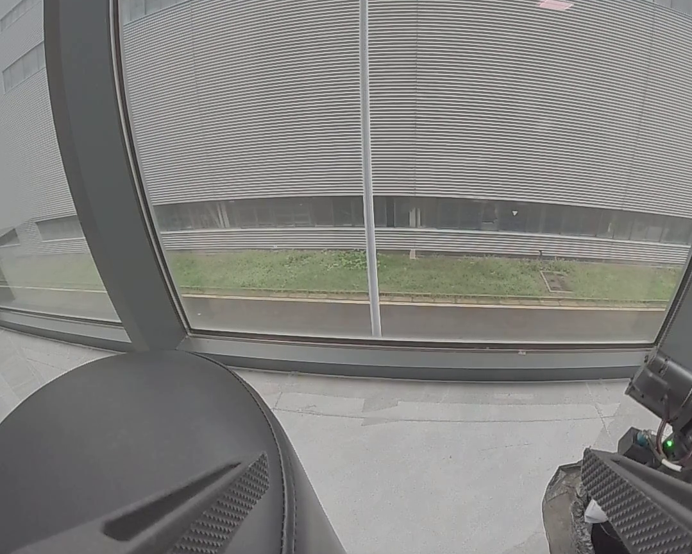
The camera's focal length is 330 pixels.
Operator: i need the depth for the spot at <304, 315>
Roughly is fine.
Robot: 0.89 metres
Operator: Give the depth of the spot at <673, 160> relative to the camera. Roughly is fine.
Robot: 0.48 metres
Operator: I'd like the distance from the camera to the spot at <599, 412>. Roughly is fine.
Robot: 0.60 metres
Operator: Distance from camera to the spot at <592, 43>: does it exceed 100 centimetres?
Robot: no
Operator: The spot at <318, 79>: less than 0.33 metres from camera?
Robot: no
